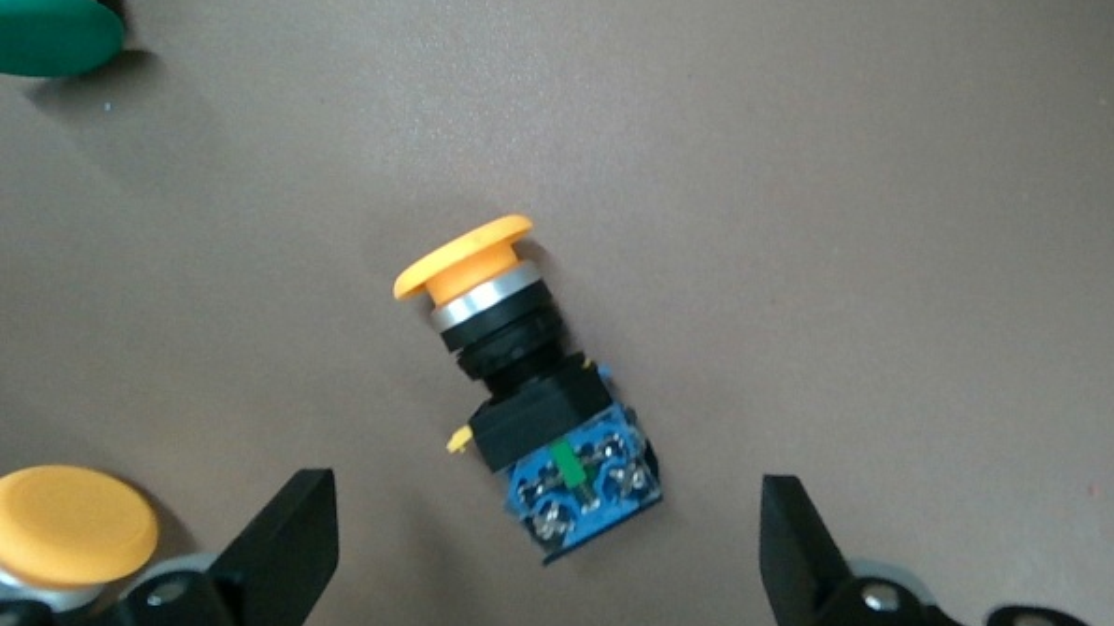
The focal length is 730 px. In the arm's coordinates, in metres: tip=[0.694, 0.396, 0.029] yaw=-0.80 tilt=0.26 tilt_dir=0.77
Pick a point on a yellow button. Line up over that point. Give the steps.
Yellow button: at (77, 531)
Where the gripper would land: (557, 483)
Offset right in the picture ≈ -0.113 m
Offset up in the picture ≈ -0.009 m
Picture right, in the arm's axes = (cos(yaw), sin(yaw)) = (cos(-0.80), sin(-0.80)) = (0.697, -0.717)
Picture up, in the arm's axes = (-sin(yaw), cos(yaw)) = (0.717, 0.697)
Move = offset right × picture right + offset up × picture up = -0.113 × (0.697, -0.717) + (-0.009) × (0.717, 0.697) = (-0.085, 0.075) m
Target = tip + move = (0.694, 0.396) + (-0.085, 0.075) = (0.609, 0.471) m
Length of the move = √((-0.085)² + 0.075²) = 0.113 m
Lined up to begin with (within 0.02 m)? 0.113 ≥ 0.02, so no
